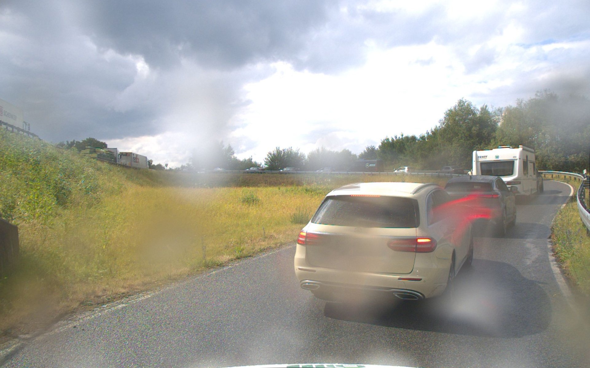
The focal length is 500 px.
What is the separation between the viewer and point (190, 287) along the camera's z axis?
7158 millimetres

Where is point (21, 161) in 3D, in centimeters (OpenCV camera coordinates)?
(-1044, -71, 1857)

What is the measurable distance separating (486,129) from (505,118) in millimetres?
3620

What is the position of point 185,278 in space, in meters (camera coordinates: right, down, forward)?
(-1.79, 1.46, 7.78)

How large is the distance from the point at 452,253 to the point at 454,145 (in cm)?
7510

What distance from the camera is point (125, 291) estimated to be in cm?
682

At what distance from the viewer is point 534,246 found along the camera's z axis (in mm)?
10830

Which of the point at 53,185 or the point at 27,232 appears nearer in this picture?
the point at 27,232

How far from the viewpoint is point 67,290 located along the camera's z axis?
23.2 feet

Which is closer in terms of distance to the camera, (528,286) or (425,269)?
(425,269)

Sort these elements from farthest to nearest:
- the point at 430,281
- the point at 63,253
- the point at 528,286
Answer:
1. the point at 63,253
2. the point at 528,286
3. the point at 430,281

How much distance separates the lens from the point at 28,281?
7.46 metres

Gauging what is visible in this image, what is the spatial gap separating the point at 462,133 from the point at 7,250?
249ft

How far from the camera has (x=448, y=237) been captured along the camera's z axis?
574 centimetres

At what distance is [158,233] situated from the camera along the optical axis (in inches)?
548

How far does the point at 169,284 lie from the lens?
7.35 m

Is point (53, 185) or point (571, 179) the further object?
point (571, 179)

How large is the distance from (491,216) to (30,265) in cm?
1024

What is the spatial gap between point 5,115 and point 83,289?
144 ft

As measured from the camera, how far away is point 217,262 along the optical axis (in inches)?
359

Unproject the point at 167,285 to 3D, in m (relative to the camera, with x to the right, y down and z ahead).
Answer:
(-1.94, 1.46, 7.29)

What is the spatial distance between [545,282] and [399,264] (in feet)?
11.0

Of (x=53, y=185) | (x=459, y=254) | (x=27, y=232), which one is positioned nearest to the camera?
(x=459, y=254)
